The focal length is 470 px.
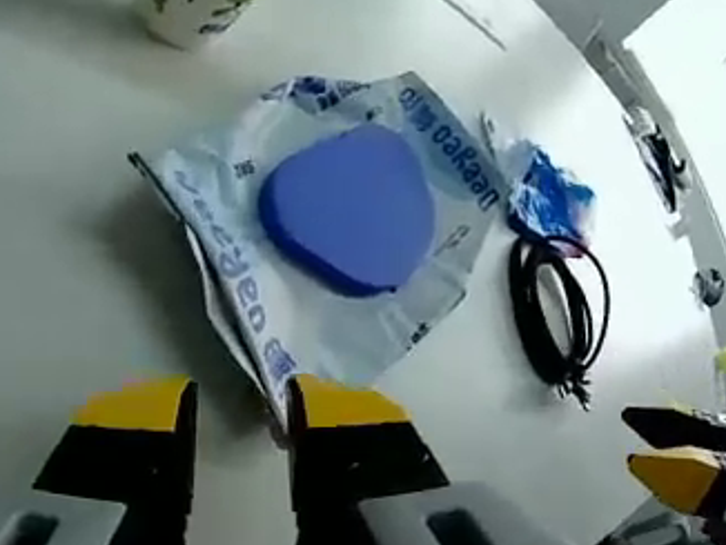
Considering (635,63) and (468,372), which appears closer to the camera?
(468,372)

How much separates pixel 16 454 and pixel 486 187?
26.9cm

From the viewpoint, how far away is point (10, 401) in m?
0.10

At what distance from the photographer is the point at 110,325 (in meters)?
0.13

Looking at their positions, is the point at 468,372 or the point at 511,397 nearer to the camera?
the point at 468,372

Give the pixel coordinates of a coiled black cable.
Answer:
(560, 305)

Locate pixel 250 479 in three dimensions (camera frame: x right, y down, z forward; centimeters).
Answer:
(-3.3, 7.0, 14.3)

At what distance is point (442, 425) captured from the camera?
21.3 centimetres

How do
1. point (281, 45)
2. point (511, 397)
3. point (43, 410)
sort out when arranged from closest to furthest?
point (43, 410) → point (281, 45) → point (511, 397)

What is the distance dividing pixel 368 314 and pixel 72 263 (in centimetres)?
12.0

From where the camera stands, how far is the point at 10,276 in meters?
0.11

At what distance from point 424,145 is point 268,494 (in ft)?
0.68

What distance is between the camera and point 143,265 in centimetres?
14.2

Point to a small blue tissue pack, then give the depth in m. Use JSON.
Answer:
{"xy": [548, 190], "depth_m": 0.391}

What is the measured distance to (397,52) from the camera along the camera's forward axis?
0.33 metres

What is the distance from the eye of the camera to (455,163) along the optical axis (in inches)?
10.87

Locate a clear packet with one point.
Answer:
(332, 228)

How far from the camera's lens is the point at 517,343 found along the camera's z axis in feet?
0.94

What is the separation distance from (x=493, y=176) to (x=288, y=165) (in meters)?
0.15

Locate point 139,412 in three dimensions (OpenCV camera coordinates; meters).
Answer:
(-0.045, 0.032, 0.089)
